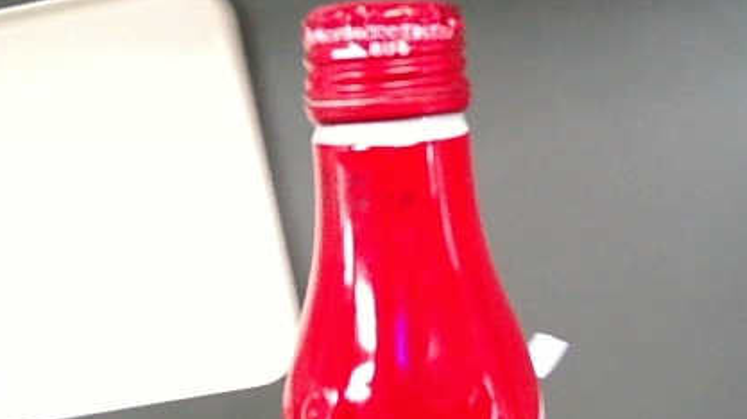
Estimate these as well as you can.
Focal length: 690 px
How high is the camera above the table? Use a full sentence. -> The camera is 17.5 inches above the table.
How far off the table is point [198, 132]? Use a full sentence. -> Measured up from the table, point [198, 132] is at 0.0 inches.
